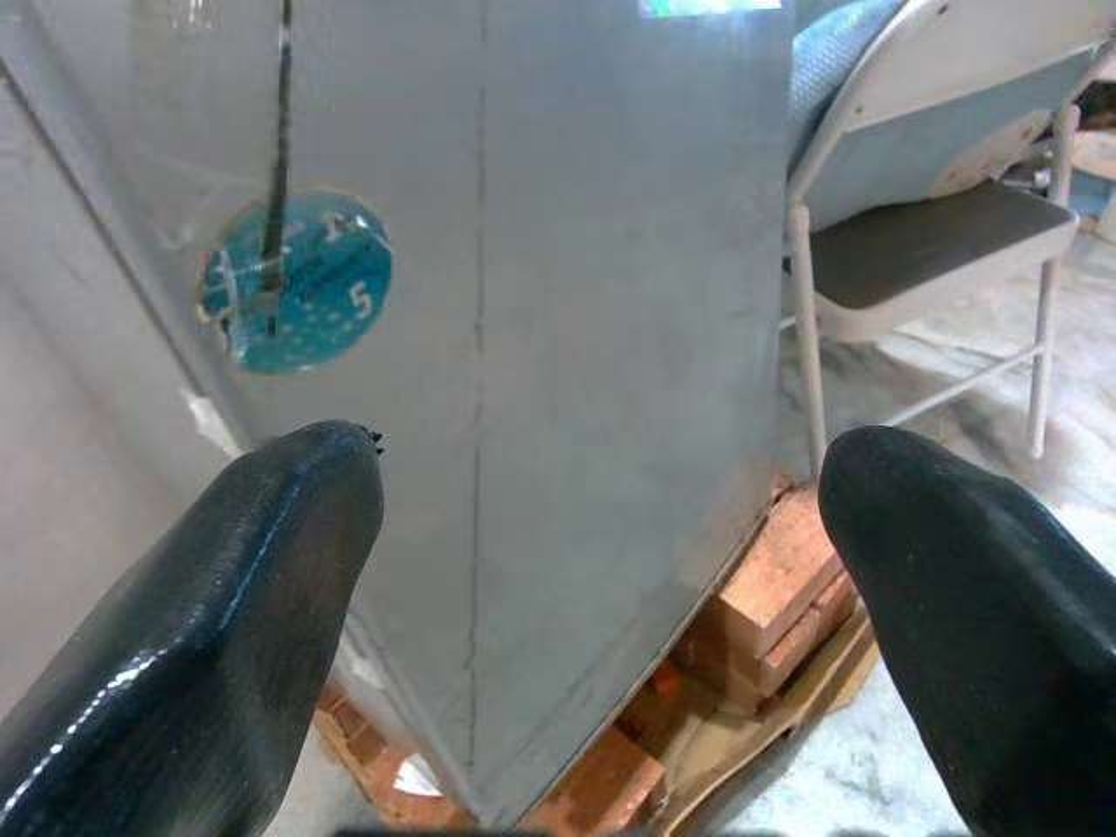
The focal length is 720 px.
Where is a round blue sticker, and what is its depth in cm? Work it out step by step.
Position in the image: (295, 283)
Endpoints: (227, 350), (368, 210)
Apparent size = sqrt((368 - 227)^2 + (350 - 210)^2) = 199 px
Actual size: about 7.6 cm
Distance = focal length * actual size / apparent size = 720 * 7.6 / 199 = 27.5 cm
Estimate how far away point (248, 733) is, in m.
0.065
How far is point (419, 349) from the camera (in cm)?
32.8
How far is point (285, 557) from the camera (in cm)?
6.9
